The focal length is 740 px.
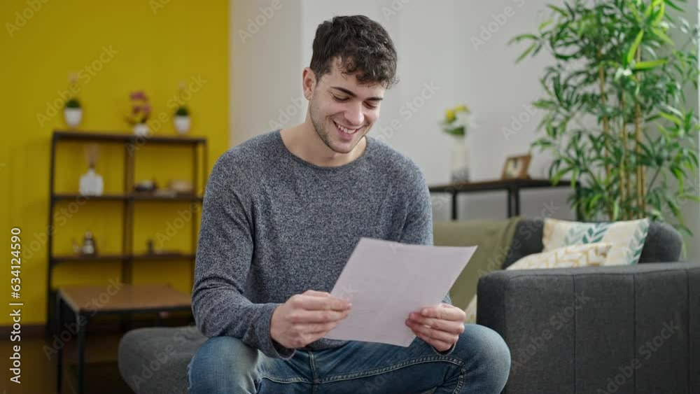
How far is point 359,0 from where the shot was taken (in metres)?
4.69

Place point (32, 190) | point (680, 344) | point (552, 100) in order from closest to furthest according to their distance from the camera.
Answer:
point (680, 344), point (552, 100), point (32, 190)

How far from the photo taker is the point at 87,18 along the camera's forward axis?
553cm

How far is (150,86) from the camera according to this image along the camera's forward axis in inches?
224

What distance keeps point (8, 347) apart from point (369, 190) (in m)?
3.83

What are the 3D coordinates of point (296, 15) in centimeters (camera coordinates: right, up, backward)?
(-34, 114, -463)

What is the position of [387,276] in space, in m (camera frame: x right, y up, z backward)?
(0.07, -0.14, -1.30)

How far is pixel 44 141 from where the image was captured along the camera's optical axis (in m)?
5.33

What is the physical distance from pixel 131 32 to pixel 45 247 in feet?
5.73

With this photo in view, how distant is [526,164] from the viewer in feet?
13.3

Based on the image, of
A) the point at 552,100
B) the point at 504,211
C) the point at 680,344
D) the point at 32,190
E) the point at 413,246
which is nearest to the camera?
the point at 413,246

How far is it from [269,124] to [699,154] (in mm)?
2804

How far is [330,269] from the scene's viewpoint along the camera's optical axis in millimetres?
1652

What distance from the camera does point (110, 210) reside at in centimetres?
556

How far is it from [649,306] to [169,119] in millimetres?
4387

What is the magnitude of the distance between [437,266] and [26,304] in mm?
4678

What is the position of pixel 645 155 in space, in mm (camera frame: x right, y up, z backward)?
(1242, 177, -3102)

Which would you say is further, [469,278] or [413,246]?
[469,278]

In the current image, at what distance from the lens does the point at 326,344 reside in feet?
5.33

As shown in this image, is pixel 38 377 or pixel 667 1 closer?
pixel 667 1

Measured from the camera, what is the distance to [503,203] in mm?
4496

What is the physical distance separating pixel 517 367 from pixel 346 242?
590 millimetres

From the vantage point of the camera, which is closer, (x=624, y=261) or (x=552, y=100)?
(x=624, y=261)
